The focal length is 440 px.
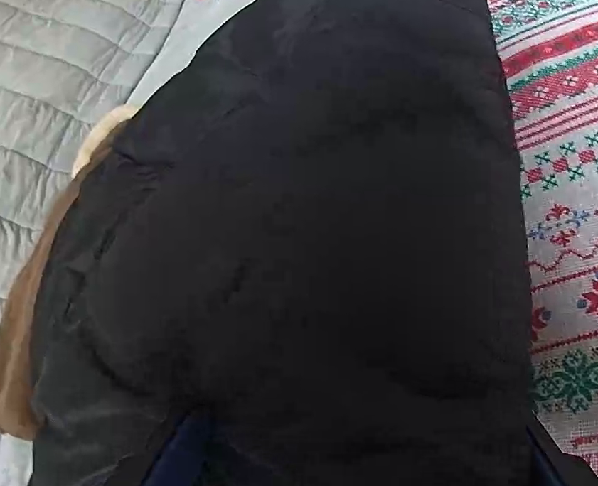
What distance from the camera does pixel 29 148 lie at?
0.71 meters

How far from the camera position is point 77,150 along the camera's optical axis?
78.0 cm

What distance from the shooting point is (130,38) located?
3.174ft

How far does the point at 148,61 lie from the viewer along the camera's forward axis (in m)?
0.98

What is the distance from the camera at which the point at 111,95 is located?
879 millimetres

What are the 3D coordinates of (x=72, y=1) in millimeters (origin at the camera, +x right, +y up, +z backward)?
(-594, 627, -894)

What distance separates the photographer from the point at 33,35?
0.80m

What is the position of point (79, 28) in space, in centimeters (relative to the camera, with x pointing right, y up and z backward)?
(-54.1, 52.8, -87.8)

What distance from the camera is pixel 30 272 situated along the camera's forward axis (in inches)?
20.38

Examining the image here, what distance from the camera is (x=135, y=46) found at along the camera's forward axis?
0.97m

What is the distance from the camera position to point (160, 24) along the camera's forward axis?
1.06 metres
